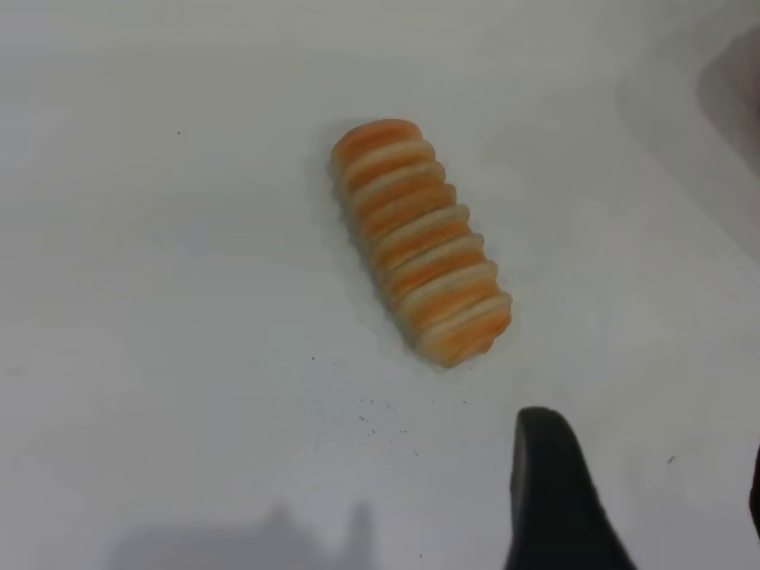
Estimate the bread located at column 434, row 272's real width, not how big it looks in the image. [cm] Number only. 5.5
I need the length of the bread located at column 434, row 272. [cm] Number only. 12.7
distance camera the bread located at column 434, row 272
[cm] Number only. 35.0
